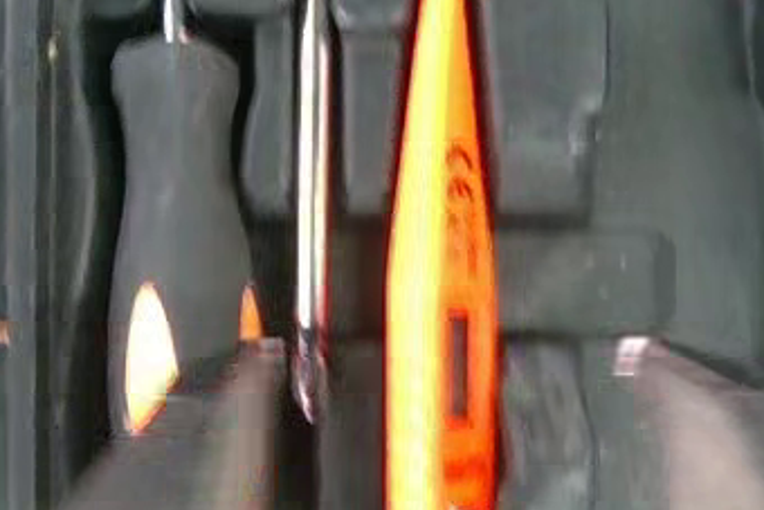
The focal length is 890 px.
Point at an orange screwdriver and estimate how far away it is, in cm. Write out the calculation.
Location: (439, 263)
Edges: (389, 261), (493, 261)
Apparent size = 493 - 389 = 104 px
Real size ≈ 1.6 cm
Depth = focal length · real size / apparent size = 890 · 1.6 / 104 = 13.7 cm
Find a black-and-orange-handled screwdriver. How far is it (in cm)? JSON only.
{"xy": [185, 308], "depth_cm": 13.3}
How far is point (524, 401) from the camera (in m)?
0.14
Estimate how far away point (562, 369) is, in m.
0.14
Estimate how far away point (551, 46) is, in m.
0.14
